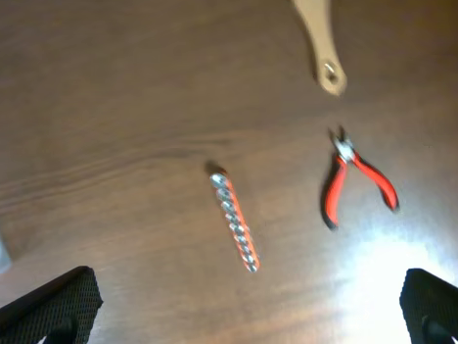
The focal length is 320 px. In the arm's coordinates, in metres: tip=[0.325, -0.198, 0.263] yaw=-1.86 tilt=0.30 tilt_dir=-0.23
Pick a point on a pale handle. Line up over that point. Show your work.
Pale handle: pixel (311, 16)
Going straight down, the gripper lands at: (252, 166)
Offset right in the picture ≈ 0.059 m
Offset up in the picture ≈ 0.157 m
Picture right, in the arm's axes = (cos(yaw), sin(yaw)) = (cos(-1.86), sin(-1.86)) = (-0.285, -0.958)
Picture up, in the arm's axes = (-sin(yaw), cos(yaw)) = (0.958, -0.285)
Move = offset right × picture right + offset up × picture up = 0.059 × (-0.285, -0.958) + 0.157 × (0.958, -0.285) = (0.134, -0.101) m
New position = tip + move = (0.325, -0.198) + (0.134, -0.101) = (0.459, -0.299) m
Distance to move = √(0.134² + (-0.101)²) = 0.168 m
Lined up to begin with (within 0.02 m)? 0.168 ≥ 0.02, so no
